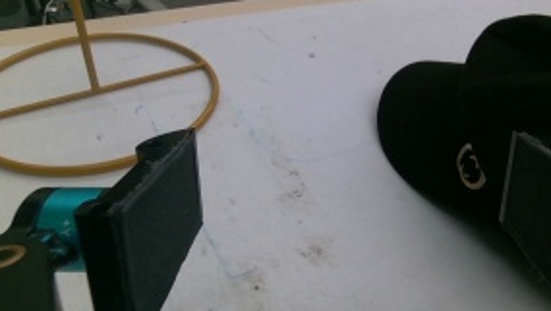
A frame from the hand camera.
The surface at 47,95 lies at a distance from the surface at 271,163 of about 16.3 cm.
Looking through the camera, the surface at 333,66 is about 34.5 cm away.
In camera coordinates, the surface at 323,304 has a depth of 19.2 cm.
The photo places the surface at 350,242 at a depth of 21.8 cm.
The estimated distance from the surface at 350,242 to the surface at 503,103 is 10.5 cm.
